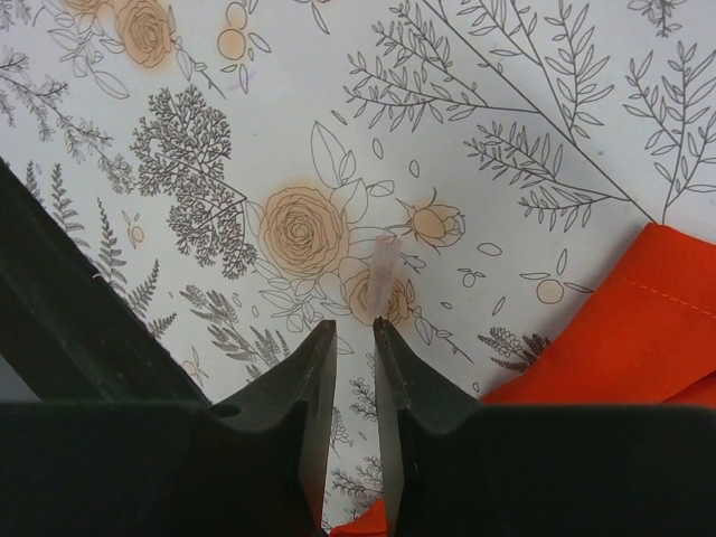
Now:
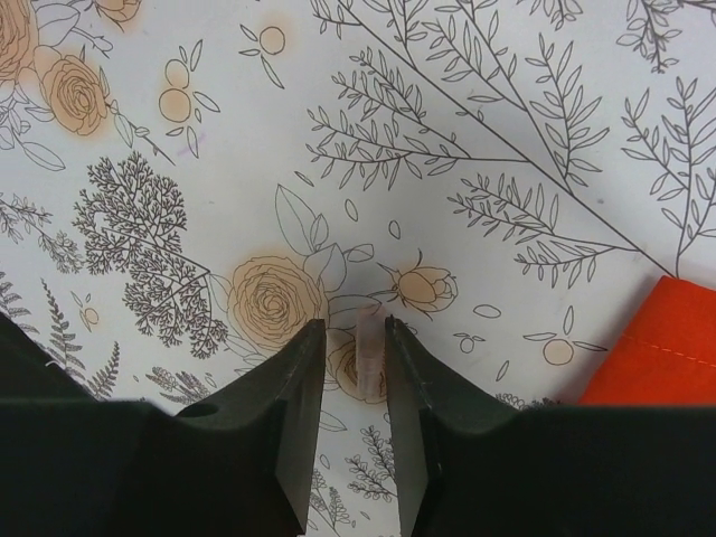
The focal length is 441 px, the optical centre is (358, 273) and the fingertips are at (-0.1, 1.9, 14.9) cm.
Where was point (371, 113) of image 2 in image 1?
[403, 61]
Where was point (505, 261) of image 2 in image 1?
[509, 203]
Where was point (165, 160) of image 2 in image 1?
[217, 94]
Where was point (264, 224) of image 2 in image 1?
[299, 157]
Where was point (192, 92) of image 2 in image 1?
[248, 33]
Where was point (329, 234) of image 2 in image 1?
[356, 169]
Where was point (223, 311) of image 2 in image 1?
[254, 236]
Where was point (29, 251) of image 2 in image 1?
[89, 171]
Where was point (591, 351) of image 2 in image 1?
[578, 292]
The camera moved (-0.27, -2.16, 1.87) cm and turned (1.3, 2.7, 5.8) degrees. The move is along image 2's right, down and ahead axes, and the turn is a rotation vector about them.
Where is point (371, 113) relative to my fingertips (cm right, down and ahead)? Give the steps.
Same point in image 1: (403, 61)
Lens distortion: small
Without the rotation = (403, 61) rotated by (-1.3, -2.7, -5.8) degrees = (361, 71)
Shift in y = 71 − 113 = -42 px
Pixels from centre = 71 − 273 = -202 px
Depth = (focal length × move down − pixels from centre × move ahead) / shift = (441 × (-2.16) − (-202) × 1.87) / (-42) = (-952.56 − (-377.74)) / (-42) = -574.82 / (-42) = 13.7 cm
Right of the camera = (x − centre x) × depth / focal length = (371 − 358) × 13.7 / 441 = 0.4 cm
Down from the camera = (y − centre y) × depth / focal length = (113 − 273) × 13.7 / 441 = -5.0 cm
Offset = (right, down, depth) − fingertips = (0.4, -5.0, 13.7) − (-0.1, 1.9, 14.9) = (0.5, -6.9, -1.2) cm
Between the fingers? no
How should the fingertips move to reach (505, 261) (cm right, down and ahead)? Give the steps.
Same point in image 1: (509, 203)
Lens distortion: small
Without the rotation = (509, 203) rotated by (-1.3, -2.7, -5.8) degrees = (479, 201)
Shift in y = 201 − 261 = -60 px
Pixels from centre = 201 − 273 = -72 px
Depth = (focal length × move down − pixels from centre × move ahead) / shift = (441 × (-2.16) − (-72) × 1.87) / (-60) = (-952.56 − (-134.64)) / (-60) = -817.92 / (-60) = 13.6 cm
Right of the camera = (x − centre x) × depth / focal length = (505 − 358) × 13.6 / 441 = 4.5 cm
Down from the camera = (y − centre y) × depth / focal length = (261 − 273) × 13.6 / 441 = -0.4 cm
Offset = (right, down, depth) − fingertips = (4.5, -0.4, 13.6) − (-0.1, 1.9, 14.9) = (4.6, -2.3, -1.3) cm
Between the fingers? no
